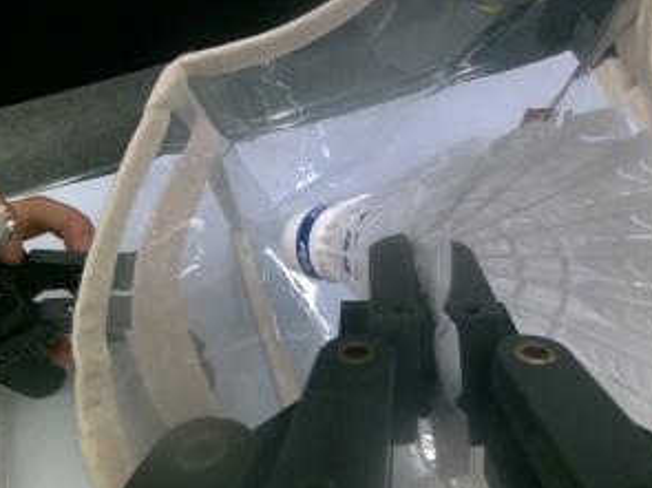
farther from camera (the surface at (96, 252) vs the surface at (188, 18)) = the surface at (188, 18)
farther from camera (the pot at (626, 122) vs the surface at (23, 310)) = not in the image
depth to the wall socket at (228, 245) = wall socket not visible
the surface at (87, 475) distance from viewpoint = 27.7 cm
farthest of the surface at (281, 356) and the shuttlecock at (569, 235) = the surface at (281, 356)
